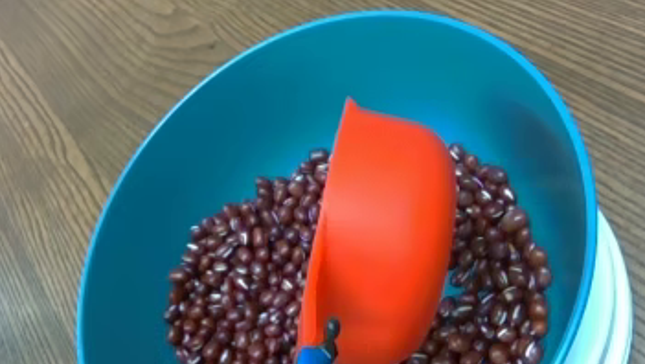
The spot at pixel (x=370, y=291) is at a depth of 12 cm.
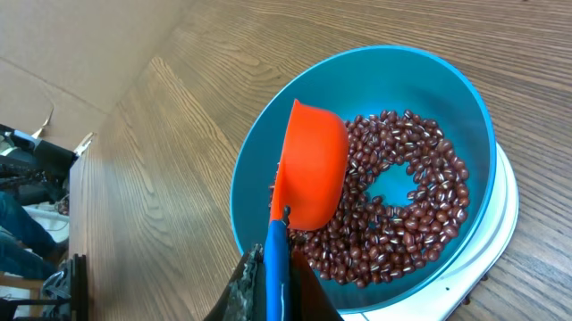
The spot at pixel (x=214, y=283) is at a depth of 33 cm.
